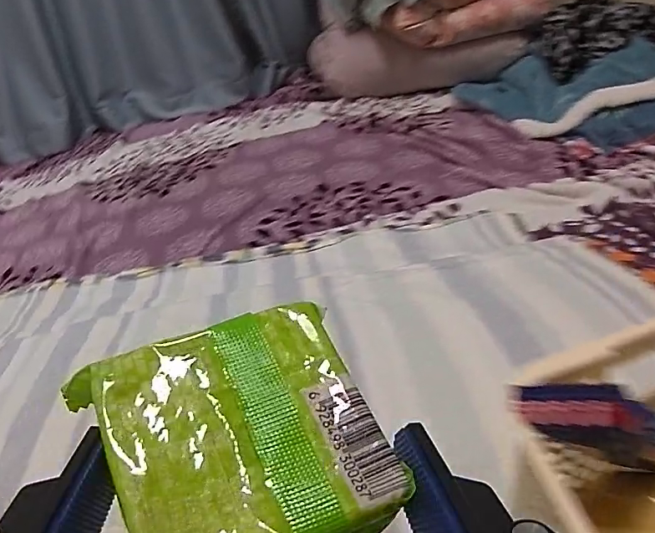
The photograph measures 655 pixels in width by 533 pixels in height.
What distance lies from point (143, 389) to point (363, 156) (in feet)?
2.992

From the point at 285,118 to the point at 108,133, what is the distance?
584mm

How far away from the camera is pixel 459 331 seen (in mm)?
401

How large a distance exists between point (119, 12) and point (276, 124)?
0.612m

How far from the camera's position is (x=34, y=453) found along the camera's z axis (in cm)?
32.5

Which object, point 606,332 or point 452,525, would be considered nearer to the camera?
point 452,525

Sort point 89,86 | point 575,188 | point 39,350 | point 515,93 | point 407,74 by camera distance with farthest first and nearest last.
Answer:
point 89,86
point 407,74
point 515,93
point 575,188
point 39,350

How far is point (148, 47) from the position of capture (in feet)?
4.400

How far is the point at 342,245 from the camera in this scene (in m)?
0.701

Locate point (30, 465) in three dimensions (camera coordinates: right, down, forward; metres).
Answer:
(-0.216, 0.146, 0.313)

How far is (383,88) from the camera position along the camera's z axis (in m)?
1.260

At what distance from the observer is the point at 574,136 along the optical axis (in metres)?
0.943

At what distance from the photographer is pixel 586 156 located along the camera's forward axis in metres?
0.873

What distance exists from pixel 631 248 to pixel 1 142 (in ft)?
5.355

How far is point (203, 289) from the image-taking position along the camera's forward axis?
2.097 feet

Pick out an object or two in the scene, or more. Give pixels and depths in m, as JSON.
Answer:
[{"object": "green packet", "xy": [241, 468], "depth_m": 0.093}]

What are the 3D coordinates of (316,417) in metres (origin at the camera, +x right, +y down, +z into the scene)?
(-0.002, 0.030, 0.102)

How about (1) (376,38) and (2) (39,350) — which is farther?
(1) (376,38)
